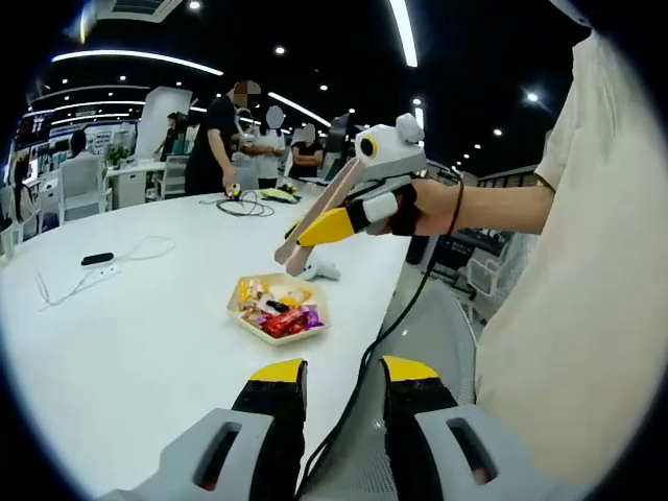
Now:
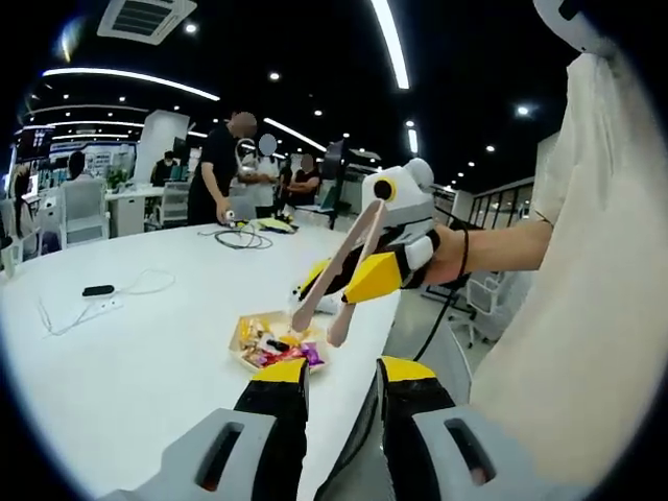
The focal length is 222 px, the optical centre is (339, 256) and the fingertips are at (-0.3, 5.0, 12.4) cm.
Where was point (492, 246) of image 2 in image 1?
[489, 204]
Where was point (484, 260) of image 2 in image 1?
[480, 217]
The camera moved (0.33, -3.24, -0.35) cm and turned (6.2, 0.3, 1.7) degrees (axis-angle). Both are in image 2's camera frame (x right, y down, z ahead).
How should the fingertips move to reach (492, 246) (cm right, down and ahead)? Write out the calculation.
Match in image 1: (489, 204)
Lens distortion: too large to triangulate
Depth by eye ≈ 24.2 cm
Right of the camera ≈ 20.2 cm
Down from the camera ≈ -1.3 cm
Offset = (right, down, depth) - fingertips = (20.2, -1.3, 24.2) - (-0.3, 5.0, 12.4) = (20.5, -6.3, 11.8) cm
Between the fingers? no
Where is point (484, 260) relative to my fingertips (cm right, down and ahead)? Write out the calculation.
Match in image 1: (480, 217)
Lens distortion: too large to triangulate
Depth by eye ≈ 24.6 cm
Right of the camera ≈ 19.2 cm
Down from the camera ≈ 0.5 cm
Offset = (right, down, depth) - fingertips = (19.2, 0.5, 24.6) - (-0.3, 5.0, 12.4) = (19.5, -4.5, 12.2) cm
Between the fingers? no
